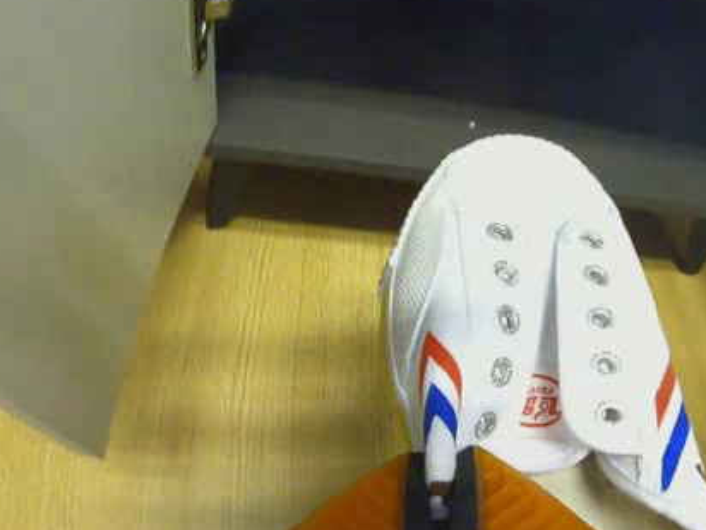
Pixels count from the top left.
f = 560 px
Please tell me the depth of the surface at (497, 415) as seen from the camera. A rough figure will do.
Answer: 146mm
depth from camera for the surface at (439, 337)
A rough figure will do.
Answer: 158mm
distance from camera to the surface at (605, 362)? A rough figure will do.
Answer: 147mm
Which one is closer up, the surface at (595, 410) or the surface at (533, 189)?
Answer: the surface at (595, 410)
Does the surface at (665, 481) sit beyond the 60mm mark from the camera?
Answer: yes
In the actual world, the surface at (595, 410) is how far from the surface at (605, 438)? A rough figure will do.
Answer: 10mm
